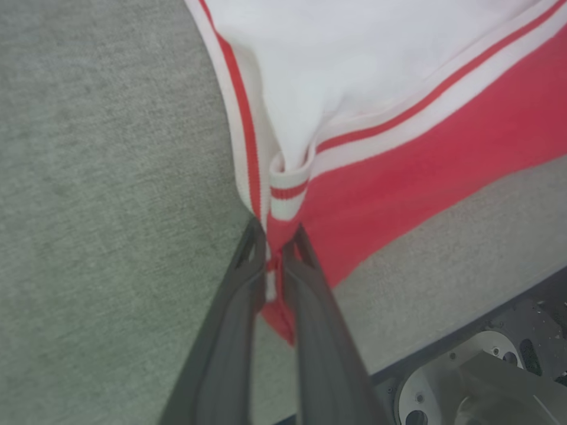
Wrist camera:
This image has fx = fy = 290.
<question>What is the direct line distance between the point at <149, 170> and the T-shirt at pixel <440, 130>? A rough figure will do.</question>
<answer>109 millimetres</answer>
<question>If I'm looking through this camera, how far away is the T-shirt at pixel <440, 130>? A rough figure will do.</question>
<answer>111 millimetres</answer>
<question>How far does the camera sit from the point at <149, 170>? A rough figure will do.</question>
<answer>97 millimetres</answer>
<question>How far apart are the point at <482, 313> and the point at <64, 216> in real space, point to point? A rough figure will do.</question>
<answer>176 millimetres</answer>
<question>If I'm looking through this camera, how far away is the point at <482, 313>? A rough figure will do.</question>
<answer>134 millimetres</answer>
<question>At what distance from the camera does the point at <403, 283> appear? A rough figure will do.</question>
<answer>121 millimetres</answer>
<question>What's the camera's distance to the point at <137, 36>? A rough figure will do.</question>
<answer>94 millimetres</answer>
